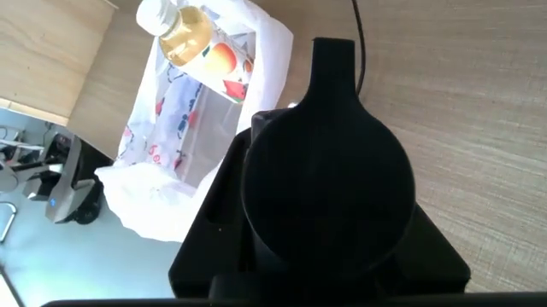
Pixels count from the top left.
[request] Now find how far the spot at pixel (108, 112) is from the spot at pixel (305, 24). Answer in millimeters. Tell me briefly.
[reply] 468 millimetres
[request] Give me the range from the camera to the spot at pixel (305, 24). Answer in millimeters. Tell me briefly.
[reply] 382 millimetres.
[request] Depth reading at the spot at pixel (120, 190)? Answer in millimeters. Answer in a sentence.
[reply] I'd say 349 millimetres.
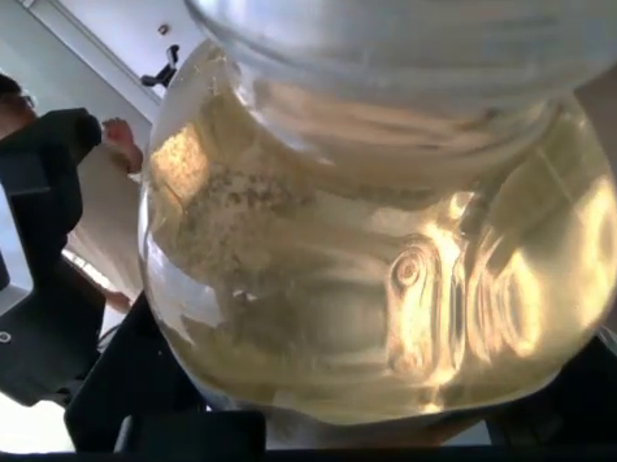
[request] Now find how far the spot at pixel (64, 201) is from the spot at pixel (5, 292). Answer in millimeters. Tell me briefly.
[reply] 83 millimetres
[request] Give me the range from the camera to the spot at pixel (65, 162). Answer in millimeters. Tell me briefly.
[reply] 224 millimetres.
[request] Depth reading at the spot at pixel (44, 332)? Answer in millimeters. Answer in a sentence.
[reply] I'd say 290 millimetres.
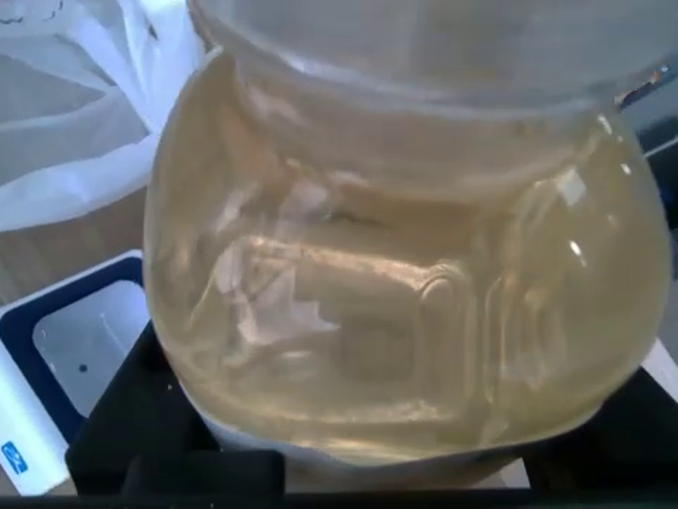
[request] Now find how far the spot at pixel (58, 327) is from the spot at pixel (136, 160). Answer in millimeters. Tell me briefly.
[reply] 120 millimetres
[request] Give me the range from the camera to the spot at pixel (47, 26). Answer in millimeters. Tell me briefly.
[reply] 349 millimetres.
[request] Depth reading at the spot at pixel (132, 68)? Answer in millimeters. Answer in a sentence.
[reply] I'd say 355 millimetres.
